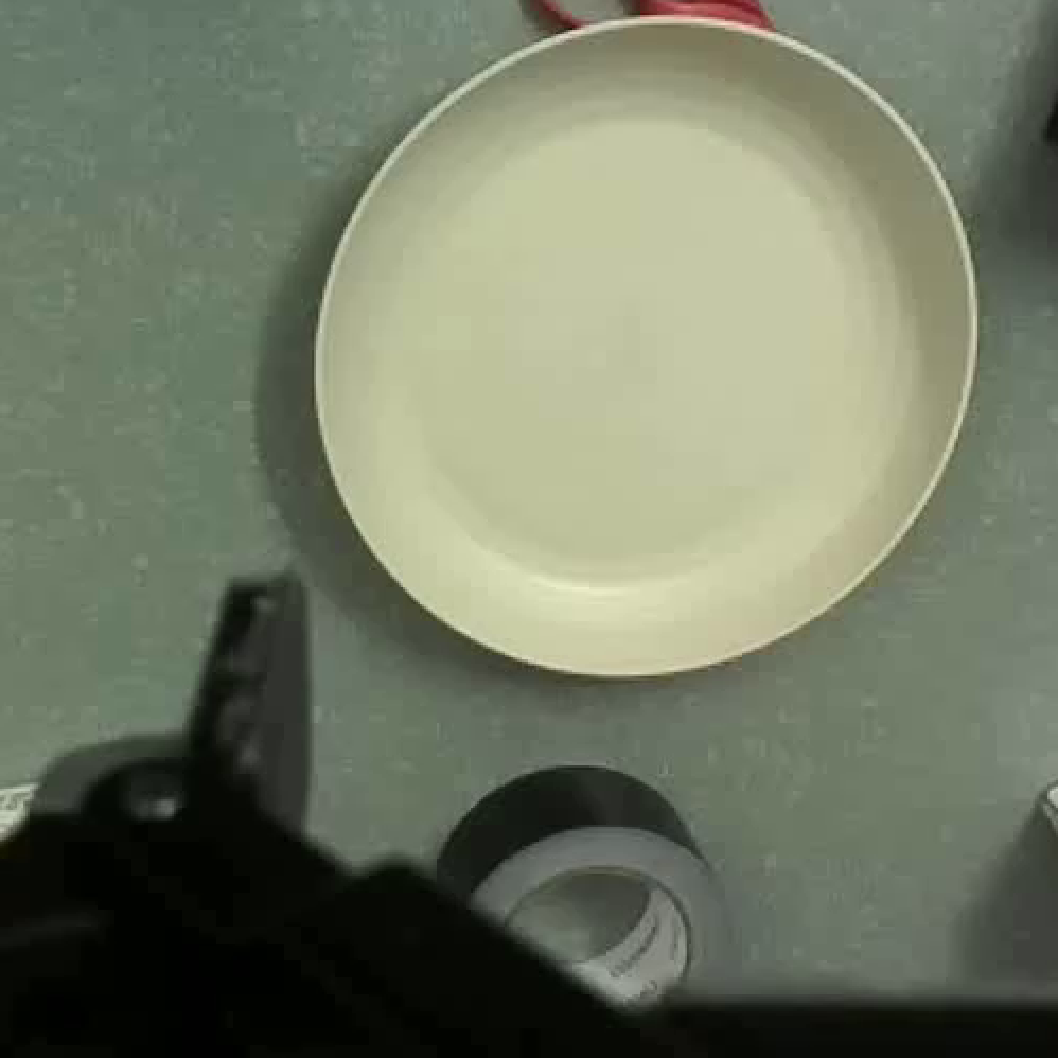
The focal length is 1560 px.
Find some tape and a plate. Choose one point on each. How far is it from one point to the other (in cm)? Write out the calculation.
Tape: at (567, 855), depth ≈ 61.1 cm
Plate: at (651, 304), depth ≈ 60.5 cm
Difference in the image plane ≈ 21.9 cm
Depth difference = 61.1 - 60.5 = 0.6 cm
Distance = √(difference in the image plane² + depth difference²) = √(21.9² + 0.6²) = 21.9 cm
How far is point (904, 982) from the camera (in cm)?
70.5
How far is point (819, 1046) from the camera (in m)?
0.09
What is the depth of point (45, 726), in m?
0.64
